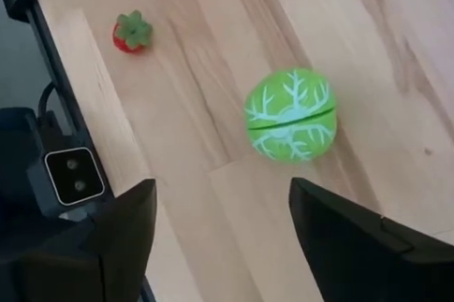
- From this camera angle, which side of the bright green ball should you search to find the small red strawberry at (132, 30): left or right?
- left
- If the frame were rotated by two half-turns, where would the bright green ball sit relative to the small red strawberry at (132, 30), left or right?
- right
